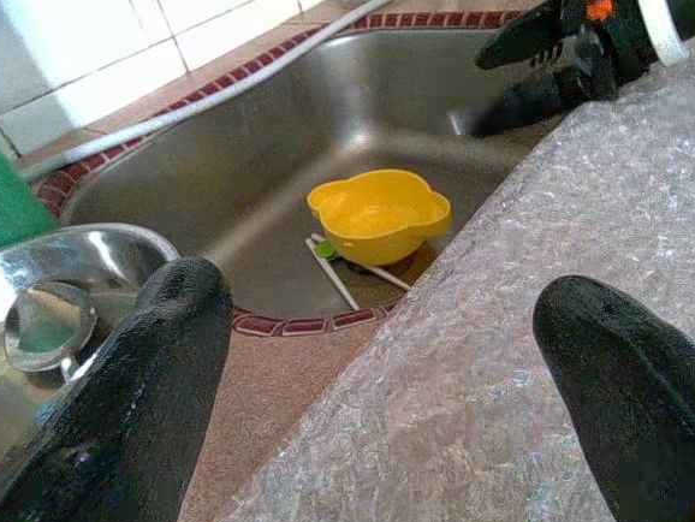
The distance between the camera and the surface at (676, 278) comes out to 153 mm.
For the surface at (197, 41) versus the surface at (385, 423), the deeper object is the surface at (197, 41).
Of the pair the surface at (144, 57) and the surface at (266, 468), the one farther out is the surface at (144, 57).
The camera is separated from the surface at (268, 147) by 515 mm.
